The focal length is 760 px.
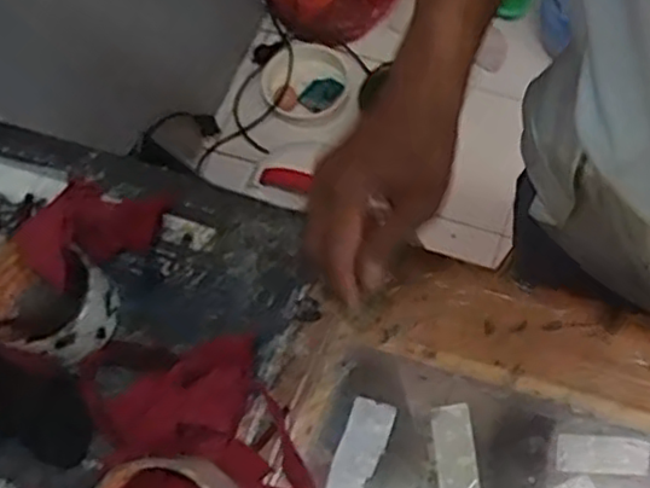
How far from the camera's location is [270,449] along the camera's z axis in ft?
1.661

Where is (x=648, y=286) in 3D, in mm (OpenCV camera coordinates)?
(234, 30, 525)

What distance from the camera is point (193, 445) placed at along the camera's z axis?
50.0 centimetres

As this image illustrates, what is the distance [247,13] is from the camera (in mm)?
1867

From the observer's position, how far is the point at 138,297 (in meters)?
0.582

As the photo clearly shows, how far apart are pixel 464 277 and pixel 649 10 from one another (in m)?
0.243

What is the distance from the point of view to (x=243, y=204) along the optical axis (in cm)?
59.7

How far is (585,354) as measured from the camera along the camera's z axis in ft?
1.661

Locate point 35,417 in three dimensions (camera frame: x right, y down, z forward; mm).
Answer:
(-192, 119, 541)

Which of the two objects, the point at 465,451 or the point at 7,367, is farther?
the point at 7,367

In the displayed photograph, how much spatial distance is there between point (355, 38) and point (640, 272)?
1179 millimetres

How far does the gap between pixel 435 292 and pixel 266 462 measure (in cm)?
16.5

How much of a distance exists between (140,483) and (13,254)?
0.619ft

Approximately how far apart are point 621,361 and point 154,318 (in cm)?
33.4

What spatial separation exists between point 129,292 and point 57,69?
1.077 meters

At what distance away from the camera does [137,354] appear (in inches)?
21.79

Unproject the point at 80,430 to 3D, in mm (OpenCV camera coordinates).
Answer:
(-161, 127, 530)

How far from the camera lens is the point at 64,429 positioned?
0.534m

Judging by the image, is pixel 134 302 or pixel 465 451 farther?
pixel 134 302

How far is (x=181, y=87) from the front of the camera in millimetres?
1744
